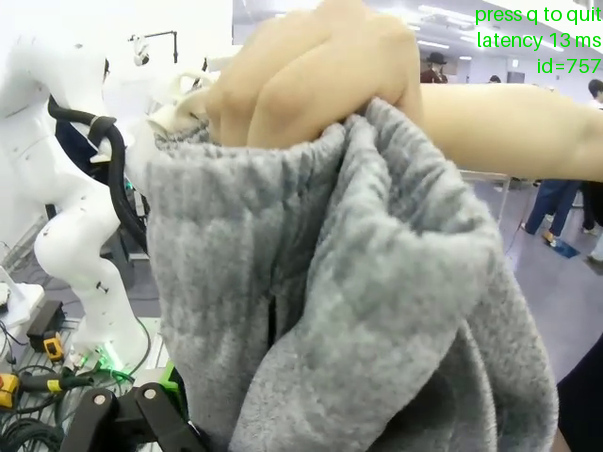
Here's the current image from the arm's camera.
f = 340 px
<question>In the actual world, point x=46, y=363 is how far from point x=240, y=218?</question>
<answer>0.90 m</answer>
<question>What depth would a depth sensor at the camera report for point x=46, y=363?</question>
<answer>0.64 m</answer>
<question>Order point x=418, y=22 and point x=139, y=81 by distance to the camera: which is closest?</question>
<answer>point x=139, y=81</answer>
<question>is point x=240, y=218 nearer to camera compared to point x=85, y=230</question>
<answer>yes</answer>
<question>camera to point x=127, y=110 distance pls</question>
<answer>2.17 m</answer>
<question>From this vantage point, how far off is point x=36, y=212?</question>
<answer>2.66 m</answer>
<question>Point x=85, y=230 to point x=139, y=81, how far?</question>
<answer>2.06 m</answer>
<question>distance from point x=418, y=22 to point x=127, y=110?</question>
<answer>4.86 m</answer>
